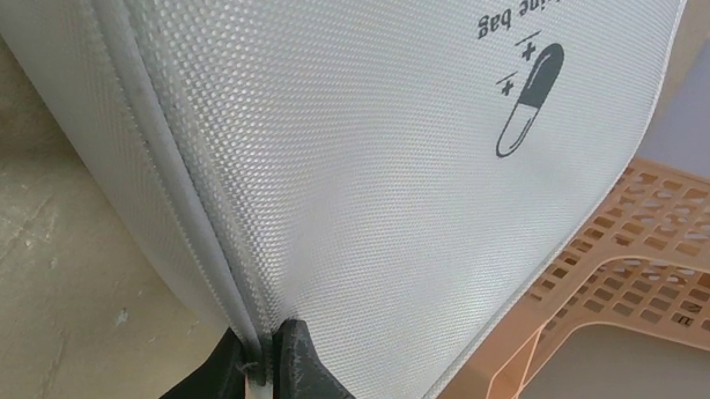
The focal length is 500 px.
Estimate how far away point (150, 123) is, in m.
0.090
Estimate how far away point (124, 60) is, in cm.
8.3
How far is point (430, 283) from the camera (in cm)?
18.0
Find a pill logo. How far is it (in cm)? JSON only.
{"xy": [547, 66], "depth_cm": 16.7}
